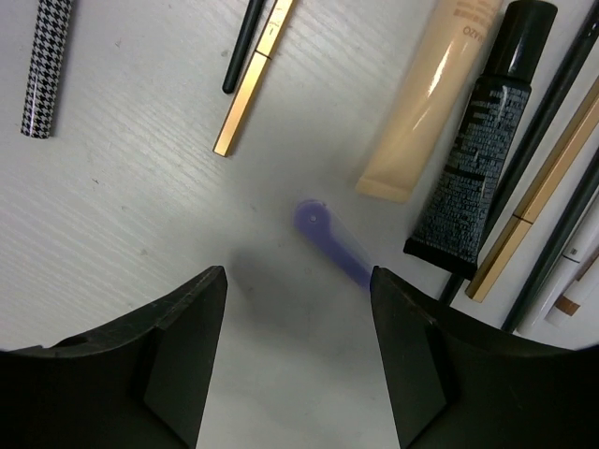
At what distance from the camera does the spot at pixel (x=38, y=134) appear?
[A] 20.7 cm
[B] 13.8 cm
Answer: B
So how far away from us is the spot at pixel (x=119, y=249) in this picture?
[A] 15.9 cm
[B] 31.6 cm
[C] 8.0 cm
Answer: A
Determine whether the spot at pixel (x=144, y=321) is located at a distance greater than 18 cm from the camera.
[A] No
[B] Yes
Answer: A
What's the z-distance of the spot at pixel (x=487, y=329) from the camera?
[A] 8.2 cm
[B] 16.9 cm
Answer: A
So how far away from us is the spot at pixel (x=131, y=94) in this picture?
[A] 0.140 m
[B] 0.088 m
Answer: A
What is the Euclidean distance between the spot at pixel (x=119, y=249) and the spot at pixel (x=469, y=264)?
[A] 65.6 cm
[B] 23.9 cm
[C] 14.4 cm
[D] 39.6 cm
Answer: C
